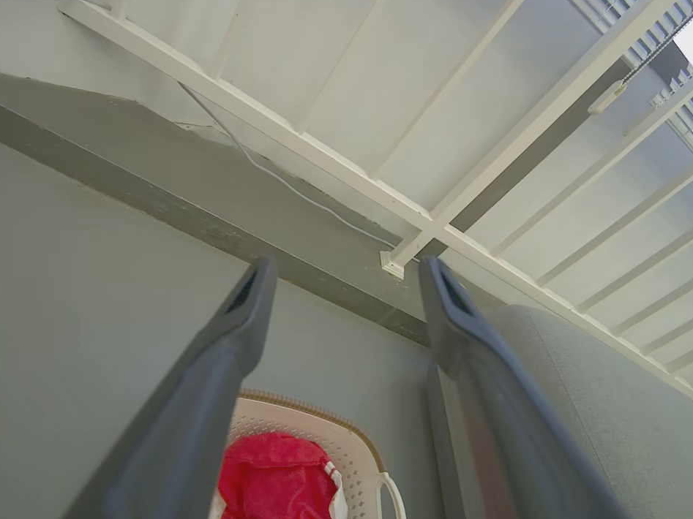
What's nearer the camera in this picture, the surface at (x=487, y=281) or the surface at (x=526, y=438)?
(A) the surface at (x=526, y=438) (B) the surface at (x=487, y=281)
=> (A) the surface at (x=526, y=438)
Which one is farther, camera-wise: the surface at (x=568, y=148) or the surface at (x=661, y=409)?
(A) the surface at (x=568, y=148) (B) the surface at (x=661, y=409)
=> (A) the surface at (x=568, y=148)
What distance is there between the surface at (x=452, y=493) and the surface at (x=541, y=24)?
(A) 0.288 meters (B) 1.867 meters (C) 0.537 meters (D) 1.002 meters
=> (D) 1.002 meters
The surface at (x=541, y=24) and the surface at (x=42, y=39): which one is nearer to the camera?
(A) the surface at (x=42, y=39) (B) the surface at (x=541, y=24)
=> (A) the surface at (x=42, y=39)
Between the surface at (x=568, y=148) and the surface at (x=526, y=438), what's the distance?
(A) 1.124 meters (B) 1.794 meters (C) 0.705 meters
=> (A) 1.124 meters
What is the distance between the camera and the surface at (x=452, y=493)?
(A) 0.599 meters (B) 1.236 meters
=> (A) 0.599 meters
